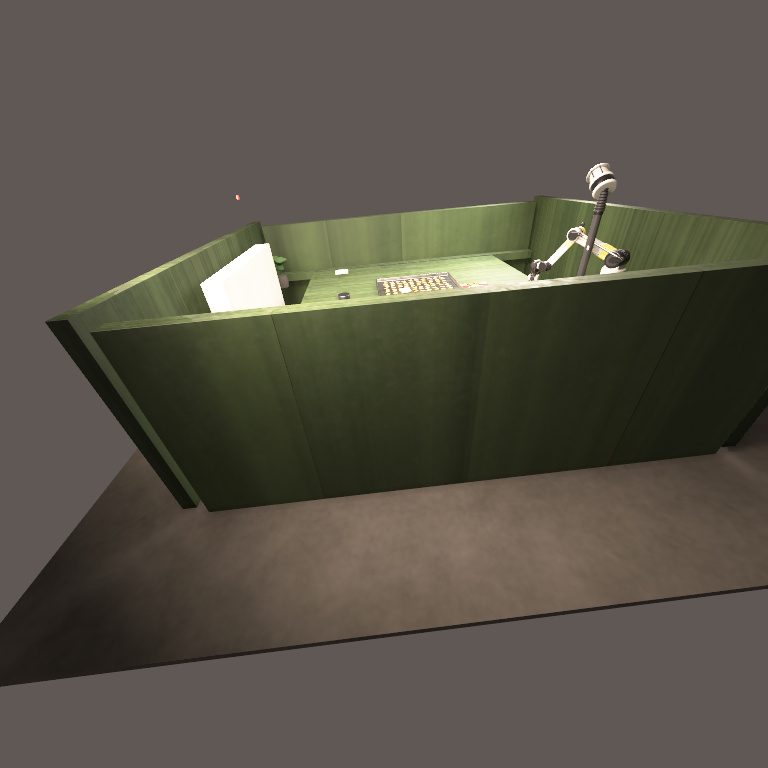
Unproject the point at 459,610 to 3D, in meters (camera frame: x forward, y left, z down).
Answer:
(1.557, -0.379, 1.136)

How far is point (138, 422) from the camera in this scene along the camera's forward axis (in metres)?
1.723

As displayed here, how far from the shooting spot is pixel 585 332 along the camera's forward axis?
1574 mm

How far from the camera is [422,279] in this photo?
3.634 metres

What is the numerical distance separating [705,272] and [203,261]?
327.2 cm

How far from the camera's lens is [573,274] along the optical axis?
3.682 metres

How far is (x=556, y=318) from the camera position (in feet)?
4.974

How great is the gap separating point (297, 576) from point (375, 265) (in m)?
3.832

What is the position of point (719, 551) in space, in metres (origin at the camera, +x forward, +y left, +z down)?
(1.693, -1.831, 0.914)

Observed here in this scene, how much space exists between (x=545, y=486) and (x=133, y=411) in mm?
2557

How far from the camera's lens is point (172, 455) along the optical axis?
71.35 inches

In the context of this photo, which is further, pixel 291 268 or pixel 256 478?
pixel 291 268

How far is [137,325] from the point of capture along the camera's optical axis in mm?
1393

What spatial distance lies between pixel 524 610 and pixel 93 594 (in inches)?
92.12

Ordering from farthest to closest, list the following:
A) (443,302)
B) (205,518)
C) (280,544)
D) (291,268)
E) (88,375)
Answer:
(291,268) > (205,518) > (280,544) > (88,375) > (443,302)

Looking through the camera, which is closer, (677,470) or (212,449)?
(212,449)

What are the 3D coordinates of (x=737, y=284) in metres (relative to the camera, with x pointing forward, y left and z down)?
(1.493, -1.700, -0.479)

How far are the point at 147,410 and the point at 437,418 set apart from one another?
5.131 ft

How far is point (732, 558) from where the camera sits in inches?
65.36

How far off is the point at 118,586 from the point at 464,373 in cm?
229.4

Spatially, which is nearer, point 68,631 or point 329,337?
point 329,337

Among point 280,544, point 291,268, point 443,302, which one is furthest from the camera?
point 291,268

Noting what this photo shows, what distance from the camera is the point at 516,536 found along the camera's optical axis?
6.040ft
